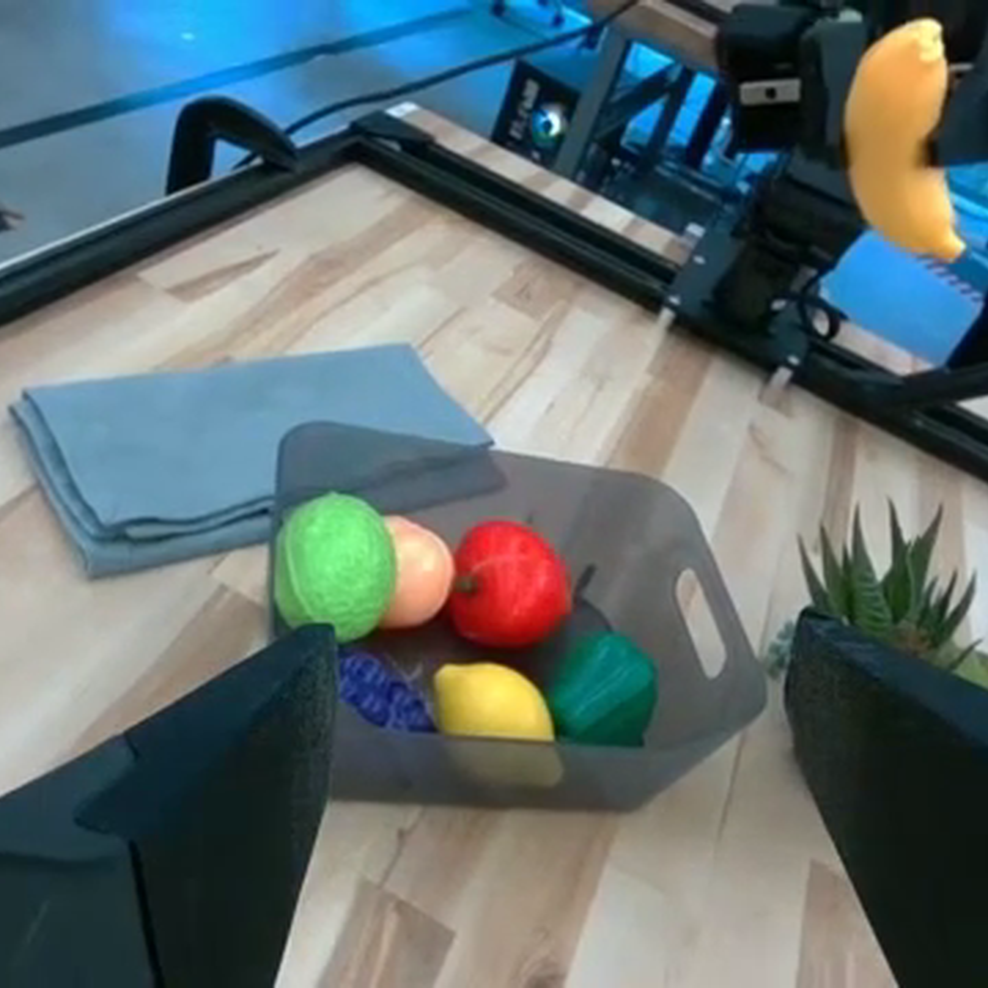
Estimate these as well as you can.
[request] Suppose the frame were flipped horizontally; would the yellow banana then be leftward of the light green toy fruit @ [336, 544]?
[reply] yes
[request] If the wrist camera were remounted upside down, on which side of the gripper would the yellow banana show up in its photos, right or left?
[reply] left
[request] Would a small rightward step of the gripper, as seen by the wrist camera, shrink its side-to-side gap to the light green toy fruit @ [336, 544]?
[reply] no
